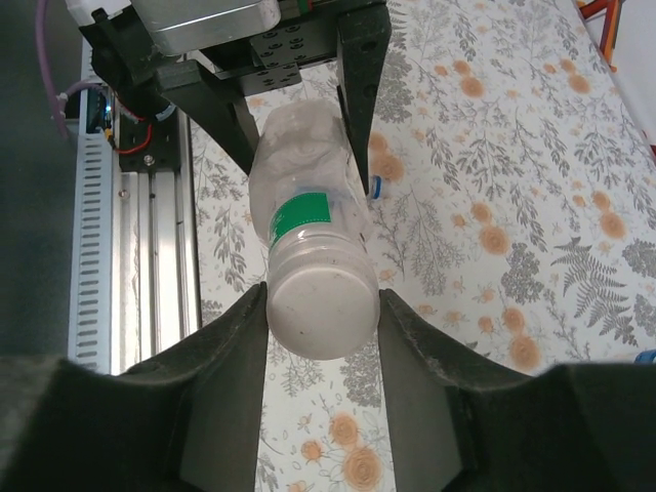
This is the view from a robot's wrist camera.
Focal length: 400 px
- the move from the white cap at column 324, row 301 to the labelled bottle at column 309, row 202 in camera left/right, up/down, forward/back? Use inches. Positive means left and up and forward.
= (0.3, 1.5, 1.4)
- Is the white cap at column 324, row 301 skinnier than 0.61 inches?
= No.
